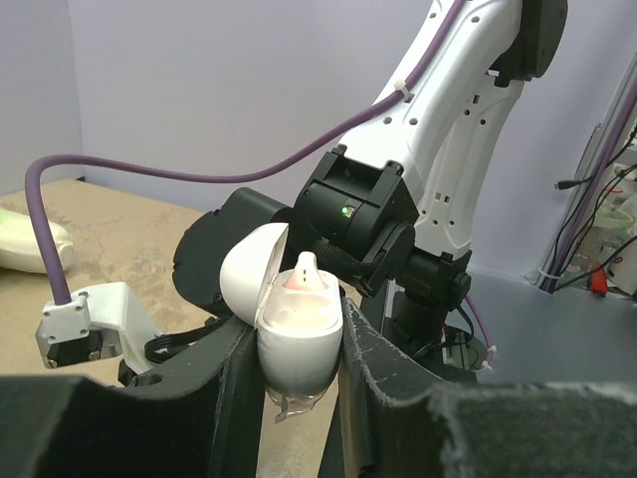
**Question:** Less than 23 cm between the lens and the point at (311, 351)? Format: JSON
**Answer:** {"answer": true}

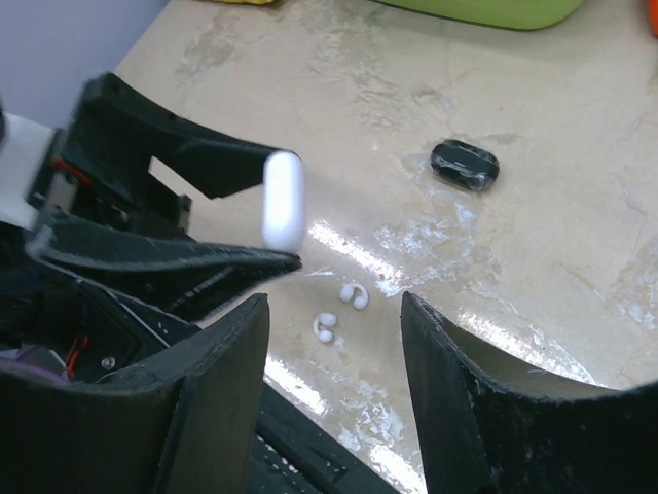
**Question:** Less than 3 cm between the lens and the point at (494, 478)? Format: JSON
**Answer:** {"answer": false}

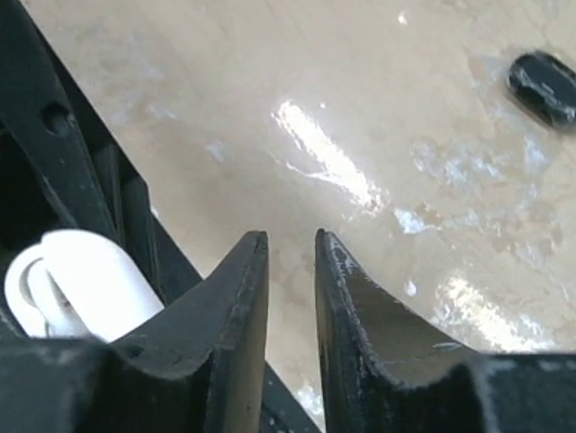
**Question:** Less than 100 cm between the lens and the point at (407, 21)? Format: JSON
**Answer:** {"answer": true}

